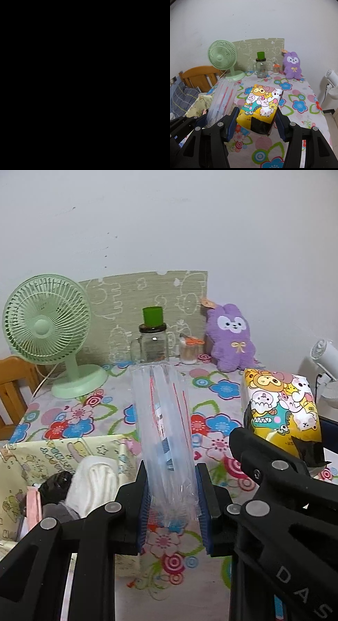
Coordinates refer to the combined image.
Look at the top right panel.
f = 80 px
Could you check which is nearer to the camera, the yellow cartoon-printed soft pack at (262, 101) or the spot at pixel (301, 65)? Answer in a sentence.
It looks like the yellow cartoon-printed soft pack at (262, 101) is nearer.
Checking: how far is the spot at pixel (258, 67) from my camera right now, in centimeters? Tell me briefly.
54.6 cm or so.
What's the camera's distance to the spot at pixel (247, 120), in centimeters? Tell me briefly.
Around 9.4 cm.
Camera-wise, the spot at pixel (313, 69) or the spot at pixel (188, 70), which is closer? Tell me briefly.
The spot at pixel (313, 69), I think.
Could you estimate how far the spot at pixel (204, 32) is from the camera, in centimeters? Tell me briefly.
Approximately 55.5 cm.
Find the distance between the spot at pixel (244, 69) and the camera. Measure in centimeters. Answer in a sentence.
I'd estimate 73.5 cm.
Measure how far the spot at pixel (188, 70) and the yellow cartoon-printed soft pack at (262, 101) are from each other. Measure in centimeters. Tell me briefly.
116.7 cm
